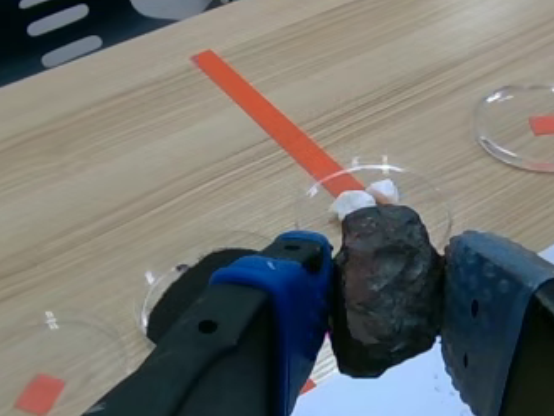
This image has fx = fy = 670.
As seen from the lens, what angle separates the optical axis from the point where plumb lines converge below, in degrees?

48

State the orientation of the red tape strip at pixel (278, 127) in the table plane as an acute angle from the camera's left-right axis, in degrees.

58

